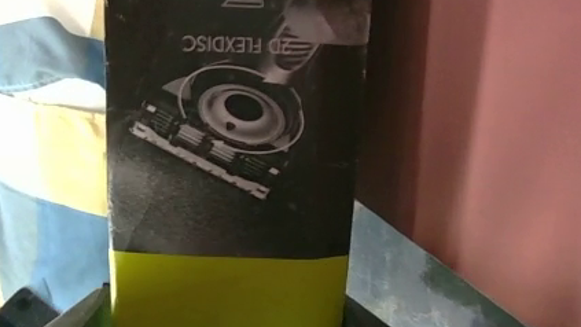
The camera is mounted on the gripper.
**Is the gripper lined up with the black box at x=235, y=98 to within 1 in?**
No

